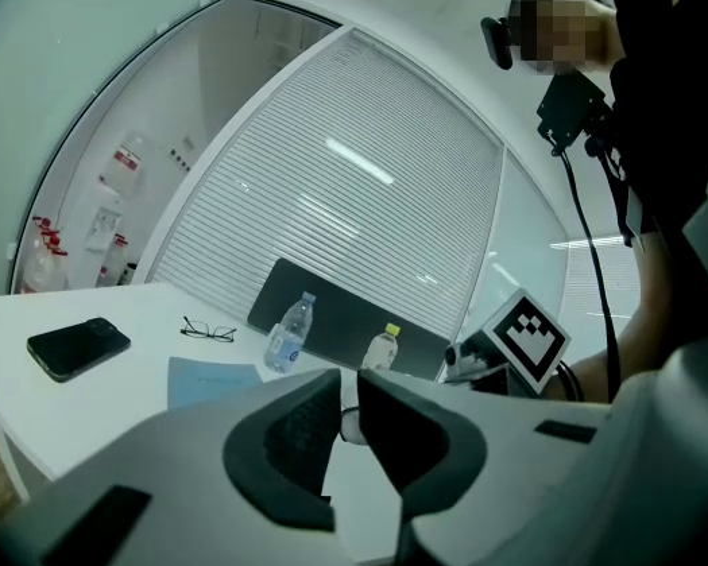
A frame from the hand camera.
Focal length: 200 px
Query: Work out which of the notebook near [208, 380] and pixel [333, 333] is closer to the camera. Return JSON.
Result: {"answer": "notebook near [208, 380]"}
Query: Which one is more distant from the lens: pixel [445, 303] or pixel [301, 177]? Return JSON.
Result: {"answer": "pixel [445, 303]"}
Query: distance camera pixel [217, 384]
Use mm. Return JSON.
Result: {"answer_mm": 260}
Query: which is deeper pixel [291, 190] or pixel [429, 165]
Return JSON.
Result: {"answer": "pixel [429, 165]"}
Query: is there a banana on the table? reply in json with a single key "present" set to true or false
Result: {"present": false}
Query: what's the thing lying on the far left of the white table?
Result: a smartphone
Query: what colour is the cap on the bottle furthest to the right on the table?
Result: yellow
